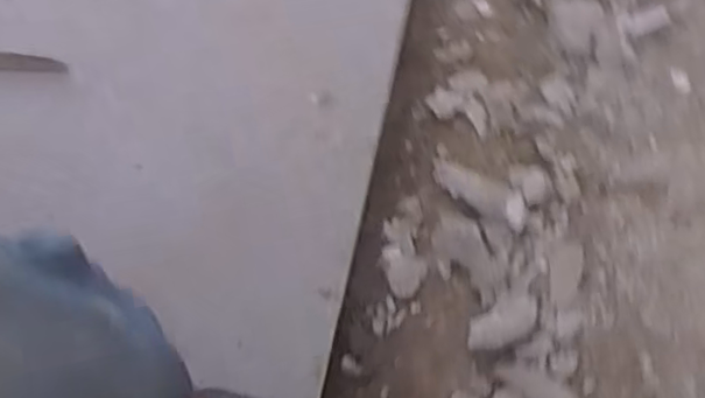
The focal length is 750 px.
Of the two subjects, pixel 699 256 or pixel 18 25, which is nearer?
pixel 699 256

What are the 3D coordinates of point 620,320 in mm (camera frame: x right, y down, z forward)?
(214, 98, 574)

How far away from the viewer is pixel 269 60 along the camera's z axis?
68.1cm

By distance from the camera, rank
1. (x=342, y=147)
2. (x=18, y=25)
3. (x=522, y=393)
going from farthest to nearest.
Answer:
(x=18, y=25), (x=342, y=147), (x=522, y=393)

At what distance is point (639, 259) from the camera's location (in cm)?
59.1

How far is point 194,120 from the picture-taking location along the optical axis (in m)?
0.671

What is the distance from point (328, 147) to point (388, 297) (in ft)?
0.441

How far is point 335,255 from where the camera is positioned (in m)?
0.602

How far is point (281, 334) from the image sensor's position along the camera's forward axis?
597 mm

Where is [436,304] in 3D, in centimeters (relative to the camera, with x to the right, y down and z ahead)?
(7.0, 8.7, 62.0)

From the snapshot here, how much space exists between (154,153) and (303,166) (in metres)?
0.127

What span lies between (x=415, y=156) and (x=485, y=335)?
6.77 inches

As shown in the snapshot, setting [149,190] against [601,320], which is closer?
[601,320]

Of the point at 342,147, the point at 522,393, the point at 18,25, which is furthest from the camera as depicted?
the point at 18,25

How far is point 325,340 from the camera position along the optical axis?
0.588m

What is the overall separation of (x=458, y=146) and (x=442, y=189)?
4.4 centimetres

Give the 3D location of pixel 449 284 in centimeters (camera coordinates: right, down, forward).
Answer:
(8.1, 7.1, 62.2)

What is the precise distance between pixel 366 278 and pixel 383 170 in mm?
96

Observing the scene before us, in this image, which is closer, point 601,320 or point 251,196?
point 601,320

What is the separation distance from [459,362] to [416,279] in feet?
0.253

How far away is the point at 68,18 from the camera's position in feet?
2.400

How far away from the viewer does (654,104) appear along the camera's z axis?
2.061ft

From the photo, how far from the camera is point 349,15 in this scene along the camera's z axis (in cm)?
67.8
